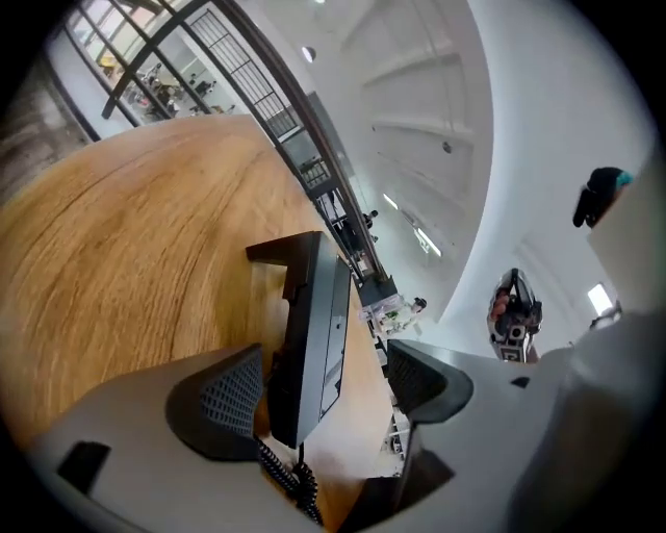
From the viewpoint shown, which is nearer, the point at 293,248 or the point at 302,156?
the point at 293,248

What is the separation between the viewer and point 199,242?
0.12 metres

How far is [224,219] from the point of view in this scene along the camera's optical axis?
6.34 inches

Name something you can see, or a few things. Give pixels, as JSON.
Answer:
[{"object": "cord", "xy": [287, 478]}]

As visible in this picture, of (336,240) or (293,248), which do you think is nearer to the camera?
(293,248)

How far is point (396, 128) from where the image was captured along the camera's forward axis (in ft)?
10.54

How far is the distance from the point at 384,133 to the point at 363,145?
1.13 m

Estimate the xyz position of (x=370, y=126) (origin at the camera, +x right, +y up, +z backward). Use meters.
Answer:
(1.383, 4.703, -4.177)

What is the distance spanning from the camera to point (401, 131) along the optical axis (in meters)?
3.14

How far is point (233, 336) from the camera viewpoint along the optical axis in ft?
0.38

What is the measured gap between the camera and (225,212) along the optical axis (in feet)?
0.54

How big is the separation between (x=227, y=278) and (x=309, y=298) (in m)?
0.09

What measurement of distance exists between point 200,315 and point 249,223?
150mm

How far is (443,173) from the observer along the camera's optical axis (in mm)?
2625

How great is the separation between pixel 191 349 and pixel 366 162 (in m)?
6.76

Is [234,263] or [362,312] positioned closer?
[234,263]

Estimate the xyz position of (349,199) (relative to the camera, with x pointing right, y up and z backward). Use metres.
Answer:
(0.116, 0.402, -0.902)

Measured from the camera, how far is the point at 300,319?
118 mm
